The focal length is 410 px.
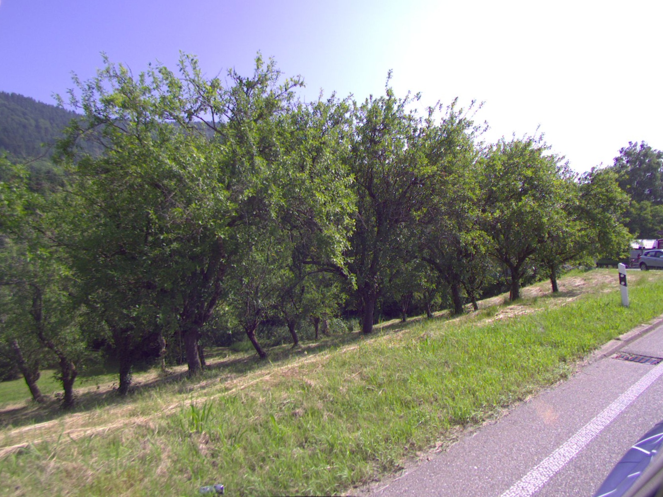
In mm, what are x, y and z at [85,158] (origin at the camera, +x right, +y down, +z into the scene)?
(-4323, -1518, 7039)

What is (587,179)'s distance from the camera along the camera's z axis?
55.0 feet

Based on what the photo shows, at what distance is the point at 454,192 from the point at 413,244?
9.21 feet

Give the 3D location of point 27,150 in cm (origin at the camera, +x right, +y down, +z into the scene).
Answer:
(-437, -135, 572)

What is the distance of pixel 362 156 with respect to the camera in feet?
34.7

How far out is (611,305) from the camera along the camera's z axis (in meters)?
8.75

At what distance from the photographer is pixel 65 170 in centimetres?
751

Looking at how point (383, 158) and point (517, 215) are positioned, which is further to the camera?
point (517, 215)

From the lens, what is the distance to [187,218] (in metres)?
5.29

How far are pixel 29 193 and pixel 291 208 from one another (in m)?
4.17

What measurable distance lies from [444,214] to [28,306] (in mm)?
13007

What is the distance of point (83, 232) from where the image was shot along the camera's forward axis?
6103 mm

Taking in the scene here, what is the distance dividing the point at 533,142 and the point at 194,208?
1248cm

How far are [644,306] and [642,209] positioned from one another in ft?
224

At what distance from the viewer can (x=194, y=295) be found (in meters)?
7.92

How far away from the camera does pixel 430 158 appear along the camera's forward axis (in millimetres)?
9904

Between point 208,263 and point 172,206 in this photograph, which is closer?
point 172,206

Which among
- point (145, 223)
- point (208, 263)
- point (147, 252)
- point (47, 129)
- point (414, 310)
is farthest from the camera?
point (414, 310)

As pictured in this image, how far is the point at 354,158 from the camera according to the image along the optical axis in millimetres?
10995

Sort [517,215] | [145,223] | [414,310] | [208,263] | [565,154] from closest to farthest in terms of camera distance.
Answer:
[145,223] < [208,263] < [517,215] < [565,154] < [414,310]

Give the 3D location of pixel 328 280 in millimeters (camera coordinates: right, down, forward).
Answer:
(-143, 1313, 17661)

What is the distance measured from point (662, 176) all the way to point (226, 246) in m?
82.6

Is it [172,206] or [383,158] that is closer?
[172,206]
